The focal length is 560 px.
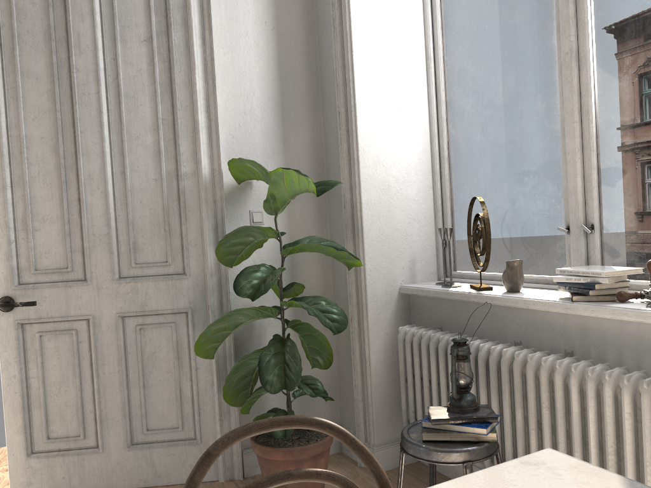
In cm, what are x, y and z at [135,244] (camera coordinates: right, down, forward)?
(-96, -2, 286)

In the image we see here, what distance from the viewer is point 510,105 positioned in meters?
2.61

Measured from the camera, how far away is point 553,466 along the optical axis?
3.50 feet

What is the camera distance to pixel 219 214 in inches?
113

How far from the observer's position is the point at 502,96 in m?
2.64

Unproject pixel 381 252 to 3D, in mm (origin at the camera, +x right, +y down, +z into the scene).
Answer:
(287, 19, 2912)

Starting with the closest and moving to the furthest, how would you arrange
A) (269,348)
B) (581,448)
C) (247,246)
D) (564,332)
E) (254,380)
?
(581,448) → (564,332) → (269,348) → (247,246) → (254,380)

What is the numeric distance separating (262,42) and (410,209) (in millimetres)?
1184

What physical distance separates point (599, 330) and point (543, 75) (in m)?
1.12

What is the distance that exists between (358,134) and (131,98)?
1160 millimetres

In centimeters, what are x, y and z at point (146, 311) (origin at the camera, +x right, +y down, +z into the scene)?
(-90, 31, 285)

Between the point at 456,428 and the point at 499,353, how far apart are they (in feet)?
1.52

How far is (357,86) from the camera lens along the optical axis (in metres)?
2.85

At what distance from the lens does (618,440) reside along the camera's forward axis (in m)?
1.81

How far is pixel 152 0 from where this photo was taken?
2823 millimetres

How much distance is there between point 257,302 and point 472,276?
3.68 feet

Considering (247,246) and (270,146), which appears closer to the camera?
(247,246)

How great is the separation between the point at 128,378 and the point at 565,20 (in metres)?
2.59

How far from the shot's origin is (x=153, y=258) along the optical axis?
2867 millimetres

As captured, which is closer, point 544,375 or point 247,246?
point 544,375

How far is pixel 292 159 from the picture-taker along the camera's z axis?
308cm

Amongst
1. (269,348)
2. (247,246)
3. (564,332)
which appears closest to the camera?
(564,332)

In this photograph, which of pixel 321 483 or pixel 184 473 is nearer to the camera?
pixel 321 483
